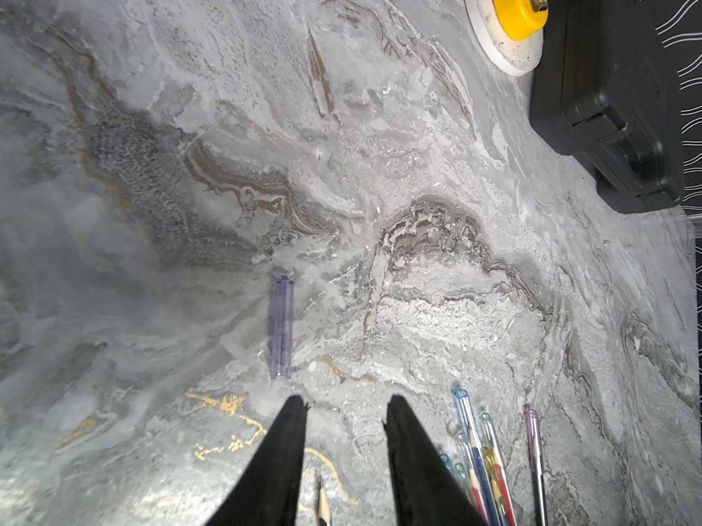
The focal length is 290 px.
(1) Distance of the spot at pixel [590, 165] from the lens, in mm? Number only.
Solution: 365
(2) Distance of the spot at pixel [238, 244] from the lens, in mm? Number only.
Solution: 147
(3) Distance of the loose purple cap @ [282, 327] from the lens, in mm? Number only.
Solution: 157
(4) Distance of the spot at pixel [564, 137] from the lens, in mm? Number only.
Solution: 297
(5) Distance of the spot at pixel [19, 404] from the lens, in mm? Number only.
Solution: 106
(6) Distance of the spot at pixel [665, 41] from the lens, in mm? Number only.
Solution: 387
